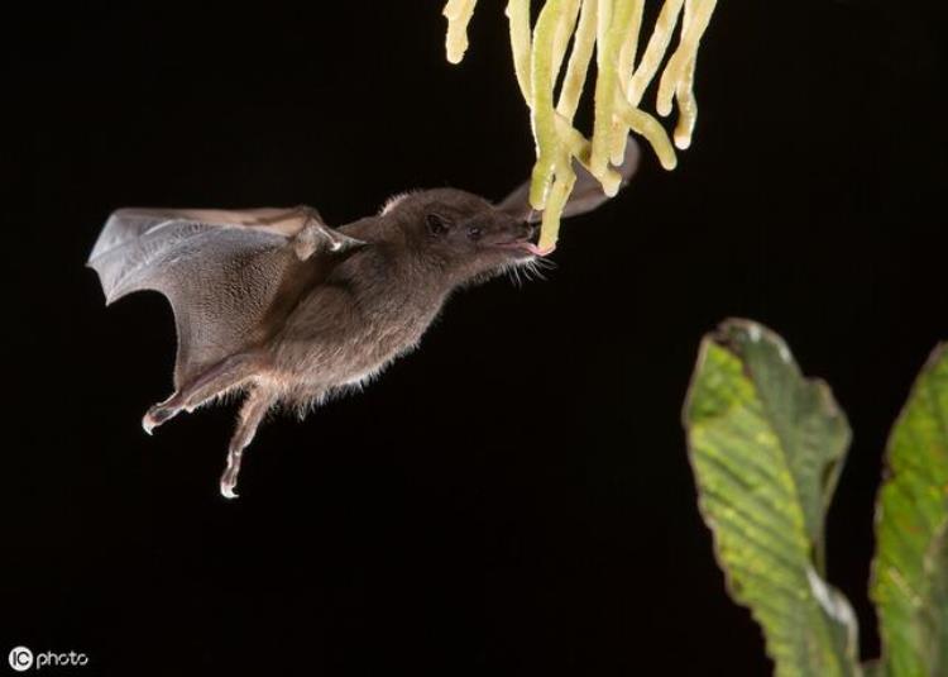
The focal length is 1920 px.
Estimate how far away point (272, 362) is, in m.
0.369
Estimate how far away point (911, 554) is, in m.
0.276
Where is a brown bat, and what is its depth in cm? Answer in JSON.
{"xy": [309, 291], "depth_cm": 37.1}
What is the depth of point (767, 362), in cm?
26.6
